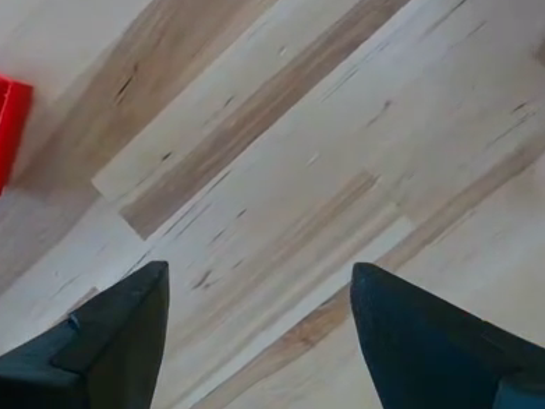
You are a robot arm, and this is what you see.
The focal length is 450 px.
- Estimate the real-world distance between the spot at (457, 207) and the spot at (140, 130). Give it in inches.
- roughly 6.7 inches
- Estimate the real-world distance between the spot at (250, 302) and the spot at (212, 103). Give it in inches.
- roughly 4.3 inches
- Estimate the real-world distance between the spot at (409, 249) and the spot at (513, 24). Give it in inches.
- roughly 4.7 inches
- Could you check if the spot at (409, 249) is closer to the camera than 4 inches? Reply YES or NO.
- NO
